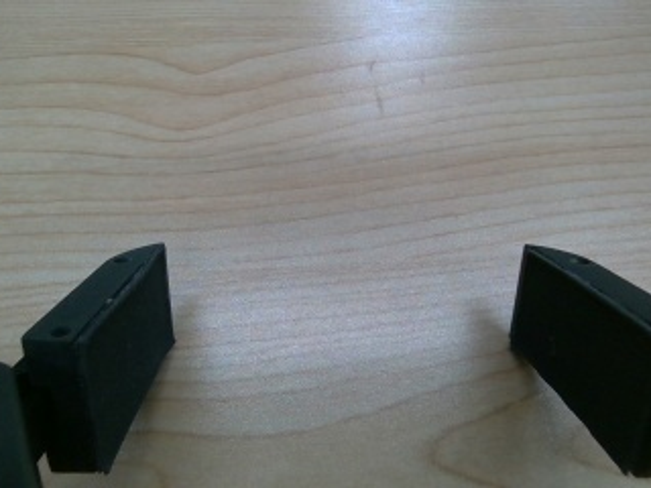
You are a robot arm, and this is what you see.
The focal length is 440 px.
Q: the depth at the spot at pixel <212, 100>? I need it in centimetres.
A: 13.8cm
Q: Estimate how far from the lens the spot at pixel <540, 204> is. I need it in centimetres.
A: 12.4cm
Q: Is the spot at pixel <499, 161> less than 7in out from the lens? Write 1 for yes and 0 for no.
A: 1
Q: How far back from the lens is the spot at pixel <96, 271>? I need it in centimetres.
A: 7.6cm
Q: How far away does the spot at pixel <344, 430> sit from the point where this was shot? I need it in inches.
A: 3.7in
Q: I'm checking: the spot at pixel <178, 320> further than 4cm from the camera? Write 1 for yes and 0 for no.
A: 1
